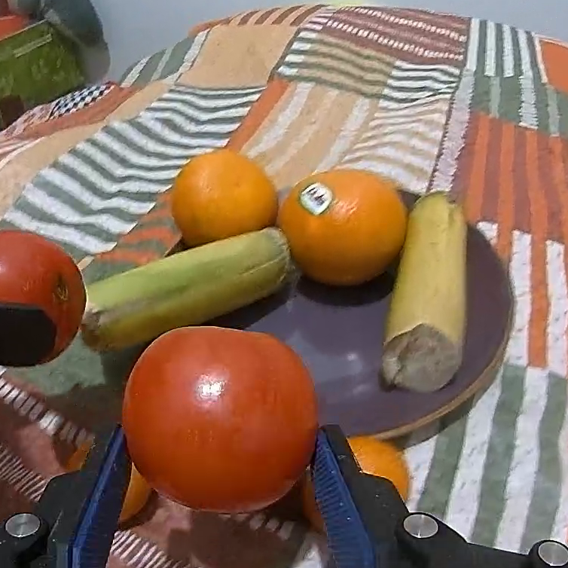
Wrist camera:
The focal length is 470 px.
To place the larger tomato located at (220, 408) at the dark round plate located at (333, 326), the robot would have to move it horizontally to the right in the image.
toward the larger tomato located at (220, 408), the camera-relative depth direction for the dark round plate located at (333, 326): closer
